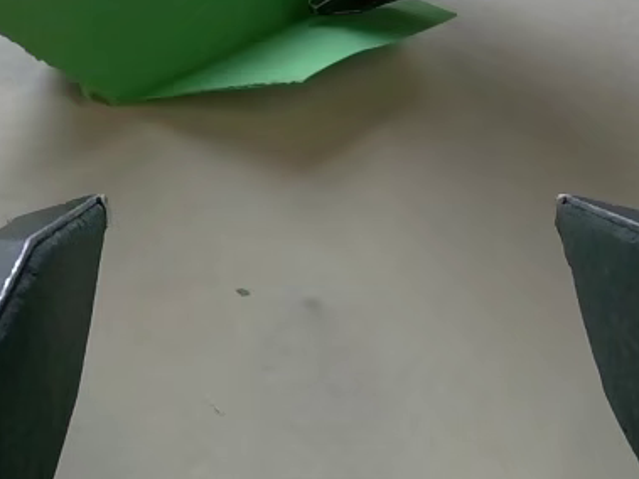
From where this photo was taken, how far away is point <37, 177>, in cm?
15.5
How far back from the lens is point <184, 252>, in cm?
15.7
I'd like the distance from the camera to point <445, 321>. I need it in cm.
16.8
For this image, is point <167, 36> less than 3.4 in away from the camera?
Nope.
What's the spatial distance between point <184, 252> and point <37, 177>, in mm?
40
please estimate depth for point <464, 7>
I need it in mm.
248
